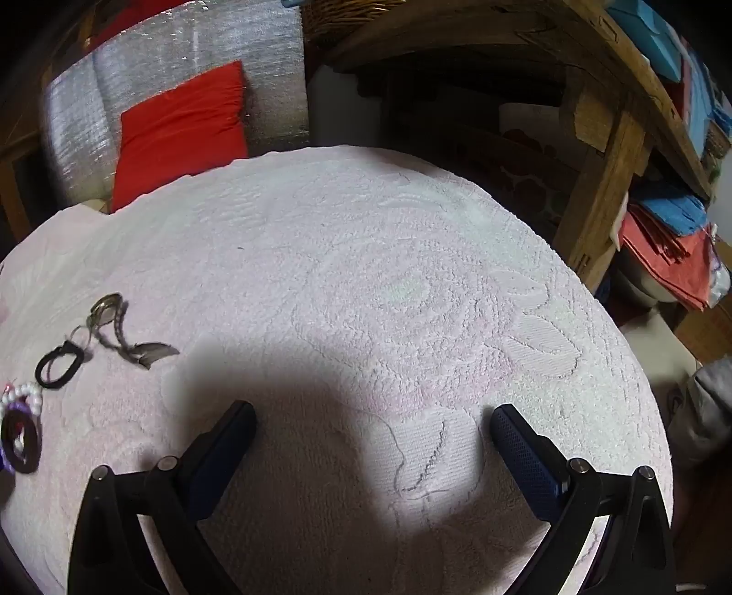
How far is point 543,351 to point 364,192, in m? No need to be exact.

It comes to 0.23 meters.

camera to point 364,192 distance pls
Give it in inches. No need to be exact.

11 inches, roughly.

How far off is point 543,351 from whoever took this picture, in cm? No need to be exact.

14 centimeters, roughly.

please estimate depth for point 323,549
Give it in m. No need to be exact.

It's roughly 0.08 meters from the lens.

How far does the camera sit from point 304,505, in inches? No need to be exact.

4 inches from the camera.

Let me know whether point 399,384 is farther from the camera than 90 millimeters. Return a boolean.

true

